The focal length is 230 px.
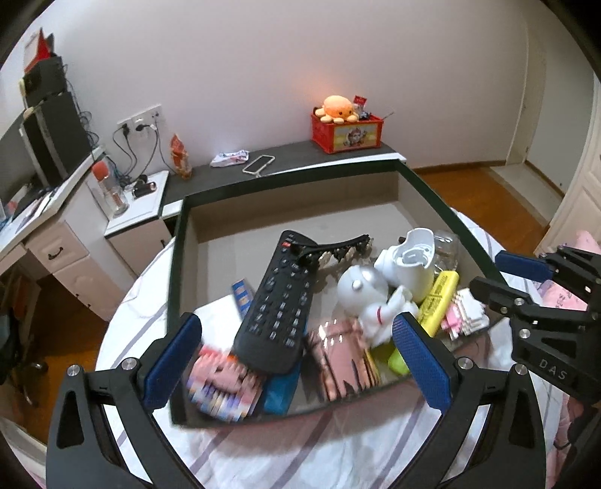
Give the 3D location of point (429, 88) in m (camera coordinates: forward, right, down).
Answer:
(1.097, 0.917, -1.080)

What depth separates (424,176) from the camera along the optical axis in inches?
64.01

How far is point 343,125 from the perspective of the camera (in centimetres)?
96.8

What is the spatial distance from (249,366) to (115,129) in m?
1.244

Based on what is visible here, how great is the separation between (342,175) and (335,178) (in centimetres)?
1.0

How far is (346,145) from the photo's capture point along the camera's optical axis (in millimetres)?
1054

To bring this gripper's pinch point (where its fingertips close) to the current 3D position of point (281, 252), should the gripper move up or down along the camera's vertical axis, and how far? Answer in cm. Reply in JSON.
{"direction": "up", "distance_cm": 3.0}

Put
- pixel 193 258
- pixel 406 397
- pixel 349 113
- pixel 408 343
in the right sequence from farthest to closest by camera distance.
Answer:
1. pixel 349 113
2. pixel 193 258
3. pixel 406 397
4. pixel 408 343

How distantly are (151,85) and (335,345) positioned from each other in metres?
1.195

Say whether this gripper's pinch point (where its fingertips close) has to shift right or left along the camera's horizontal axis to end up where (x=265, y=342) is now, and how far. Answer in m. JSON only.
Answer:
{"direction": "left", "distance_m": 0.019}

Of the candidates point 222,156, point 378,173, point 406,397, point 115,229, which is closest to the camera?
point 406,397

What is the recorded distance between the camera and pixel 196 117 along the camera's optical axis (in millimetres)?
914

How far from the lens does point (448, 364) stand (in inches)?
2.46

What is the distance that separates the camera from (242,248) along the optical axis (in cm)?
25.8

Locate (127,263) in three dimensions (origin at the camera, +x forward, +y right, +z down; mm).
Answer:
(901, -805, 79)

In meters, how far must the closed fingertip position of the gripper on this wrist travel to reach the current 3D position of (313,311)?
0.078

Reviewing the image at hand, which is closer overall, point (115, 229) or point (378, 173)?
point (378, 173)

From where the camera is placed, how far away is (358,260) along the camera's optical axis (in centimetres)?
23.7

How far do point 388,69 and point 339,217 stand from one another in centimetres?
130.9

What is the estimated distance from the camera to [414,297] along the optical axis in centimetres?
17.5

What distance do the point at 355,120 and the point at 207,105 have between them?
70.8cm

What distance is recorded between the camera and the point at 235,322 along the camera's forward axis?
17.5 cm

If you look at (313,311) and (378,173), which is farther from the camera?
(378,173)

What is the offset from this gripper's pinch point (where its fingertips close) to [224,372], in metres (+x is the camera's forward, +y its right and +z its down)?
(0.000, -0.045, 0.047)

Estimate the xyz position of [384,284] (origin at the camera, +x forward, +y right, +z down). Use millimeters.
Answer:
(171, 70, 29)

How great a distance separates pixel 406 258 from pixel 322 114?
1005 millimetres

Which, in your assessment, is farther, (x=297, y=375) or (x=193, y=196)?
(x=193, y=196)
